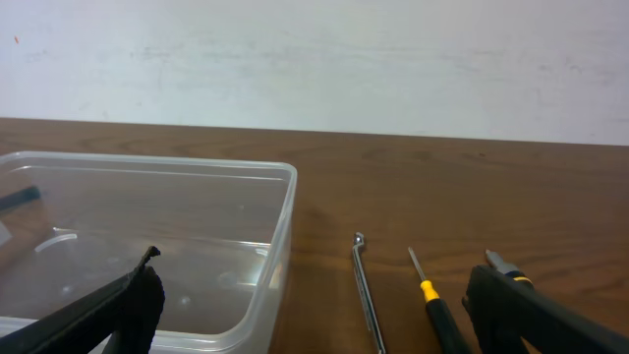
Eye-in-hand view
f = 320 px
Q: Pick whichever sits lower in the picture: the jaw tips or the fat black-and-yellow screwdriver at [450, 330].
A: The fat black-and-yellow screwdriver at [450, 330]
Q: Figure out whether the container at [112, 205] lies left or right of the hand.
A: Left
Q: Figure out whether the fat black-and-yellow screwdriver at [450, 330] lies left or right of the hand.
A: Right
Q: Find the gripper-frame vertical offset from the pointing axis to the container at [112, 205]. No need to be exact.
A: Down 11 cm
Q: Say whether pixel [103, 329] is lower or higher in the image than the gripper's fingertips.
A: Lower
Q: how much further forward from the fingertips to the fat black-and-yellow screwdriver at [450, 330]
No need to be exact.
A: 10 cm
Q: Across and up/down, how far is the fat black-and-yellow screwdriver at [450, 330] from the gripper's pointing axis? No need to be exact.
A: Right 11 cm / down 14 cm
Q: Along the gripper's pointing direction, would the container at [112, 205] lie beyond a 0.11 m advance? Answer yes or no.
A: Yes
